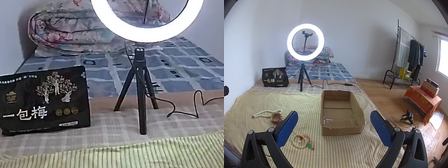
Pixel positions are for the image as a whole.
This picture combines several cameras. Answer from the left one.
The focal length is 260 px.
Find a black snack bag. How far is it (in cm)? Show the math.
Location: (42, 100)
Endpoints: (37, 71), (44, 131)
Size in the image = sqrt((44 - 37)^2 + (131 - 71)^2) = 60 px
Physical size: about 14.6 cm
Depth = focal length * physical size / size in the image = 260 * 14.6 / 60 = 63.3 cm
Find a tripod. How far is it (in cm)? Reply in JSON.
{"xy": [141, 92], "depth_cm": 62.4}
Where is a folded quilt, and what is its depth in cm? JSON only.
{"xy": [79, 25], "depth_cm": 124.5}
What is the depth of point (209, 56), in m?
1.321
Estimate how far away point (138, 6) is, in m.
1.214
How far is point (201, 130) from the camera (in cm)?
62.6
